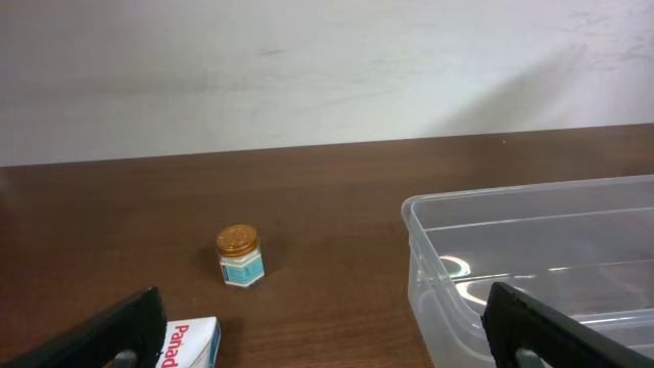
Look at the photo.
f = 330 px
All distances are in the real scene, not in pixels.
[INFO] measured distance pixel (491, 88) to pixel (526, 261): 39.9 cm.
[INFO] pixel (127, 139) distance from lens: 59.3 cm.
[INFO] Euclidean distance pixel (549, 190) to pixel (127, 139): 63.8 cm.
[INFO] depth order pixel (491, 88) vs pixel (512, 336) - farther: Pixel (491, 88).
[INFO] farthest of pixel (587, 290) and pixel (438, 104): Pixel (438, 104).
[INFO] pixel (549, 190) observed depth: 28.1 cm.
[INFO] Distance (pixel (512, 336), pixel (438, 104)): 58.6 cm.
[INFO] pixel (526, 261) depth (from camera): 31.7 cm.
